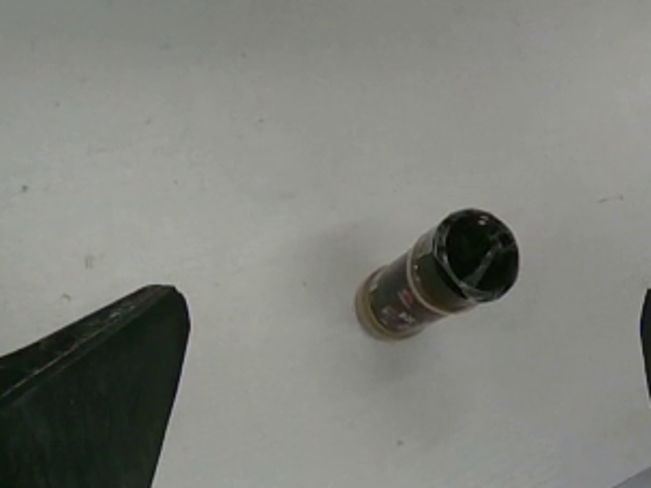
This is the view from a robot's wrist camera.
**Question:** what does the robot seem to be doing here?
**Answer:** It seems to be moving its open gripper in to pick up the small container, though it could also have just let go of it.

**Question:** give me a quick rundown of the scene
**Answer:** A small cylindrical container with a dark top and a printed label stands on a plain pale surface with a few specks on it. Dark gripper fingers show at the left and right edges, and nothing is being held.

**Question:** How far does the camera sit from the point at column 645, row 459? Answer in a sentence.
**Answer:** From where the picture was taken, the point at column 645, row 459 is about 46.6 centimeters away.

**Question:** Depth ordering question: the small jar at column 440, row 272 in front of the point at column 46, row 302 relative to the camera?
**Answer:** Yep.

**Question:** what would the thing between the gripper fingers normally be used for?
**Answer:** It looks like a small jar or bottle, normally used to store something like spices or seasoning.

